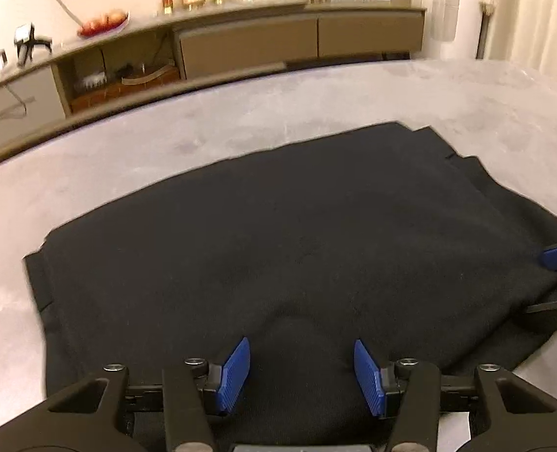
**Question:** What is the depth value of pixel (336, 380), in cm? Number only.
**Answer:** 14.4

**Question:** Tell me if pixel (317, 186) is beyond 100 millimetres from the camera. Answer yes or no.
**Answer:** Yes.

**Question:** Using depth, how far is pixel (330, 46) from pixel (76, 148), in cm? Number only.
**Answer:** 132.8

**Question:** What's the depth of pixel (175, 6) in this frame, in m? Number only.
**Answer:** 1.390

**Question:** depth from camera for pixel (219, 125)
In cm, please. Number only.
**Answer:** 37.4

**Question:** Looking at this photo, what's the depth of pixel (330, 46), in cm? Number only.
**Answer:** 142.7

